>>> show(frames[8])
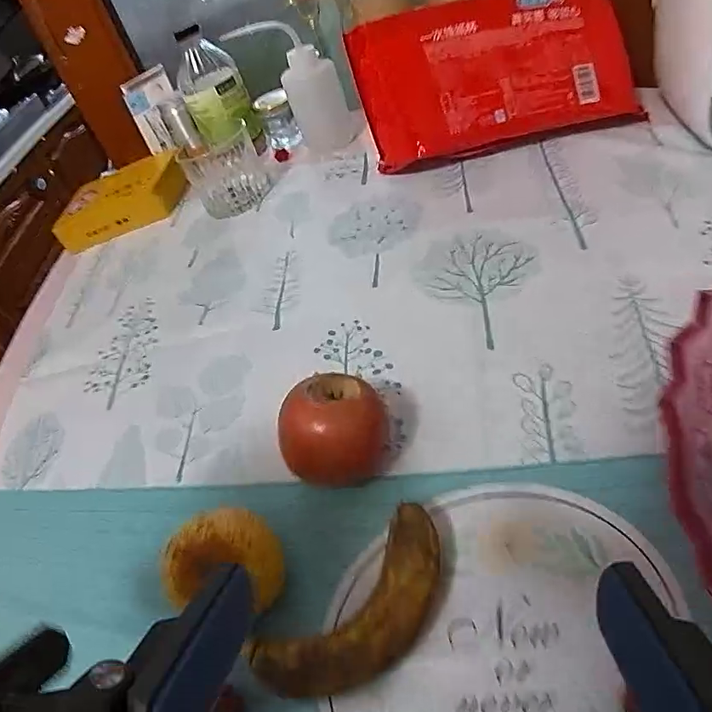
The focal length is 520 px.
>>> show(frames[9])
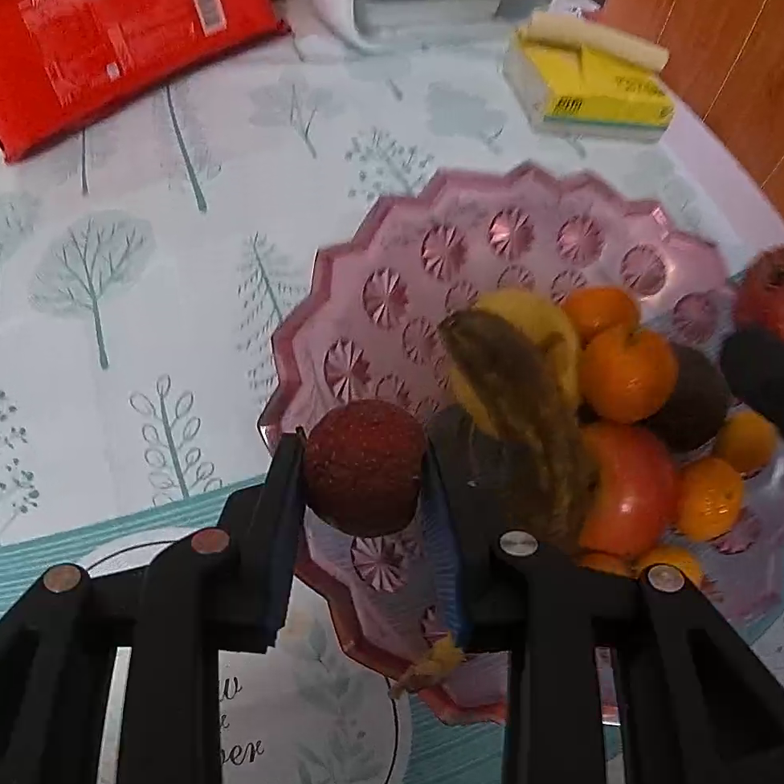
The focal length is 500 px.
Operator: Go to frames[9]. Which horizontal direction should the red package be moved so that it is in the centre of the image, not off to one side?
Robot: Right
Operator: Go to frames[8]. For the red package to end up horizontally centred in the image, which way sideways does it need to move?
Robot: Left
